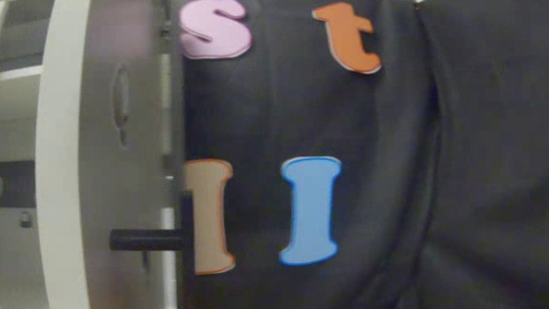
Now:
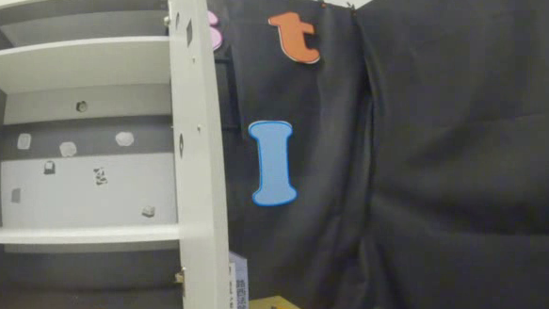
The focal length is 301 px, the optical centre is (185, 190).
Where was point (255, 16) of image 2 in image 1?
[295, 7]
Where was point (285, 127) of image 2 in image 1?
[331, 165]
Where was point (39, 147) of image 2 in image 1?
[11, 193]
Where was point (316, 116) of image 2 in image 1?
[373, 144]
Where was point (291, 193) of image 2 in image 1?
[330, 248]
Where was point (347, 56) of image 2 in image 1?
[413, 66]
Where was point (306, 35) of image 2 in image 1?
[363, 34]
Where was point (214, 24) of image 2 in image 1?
[238, 18]
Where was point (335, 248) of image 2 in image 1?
[372, 306]
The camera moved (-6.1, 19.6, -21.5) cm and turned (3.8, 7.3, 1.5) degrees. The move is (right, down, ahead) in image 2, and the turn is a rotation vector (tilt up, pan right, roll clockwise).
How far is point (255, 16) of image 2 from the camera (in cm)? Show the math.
In image 1: (295, 7)
Lens distortion: too large to triangulate
Estimated depth ≈ 94.4 cm
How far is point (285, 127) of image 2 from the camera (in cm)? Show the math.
In image 1: (331, 165)
Lens distortion: too large to triangulate
Estimated depth ≈ 91.9 cm
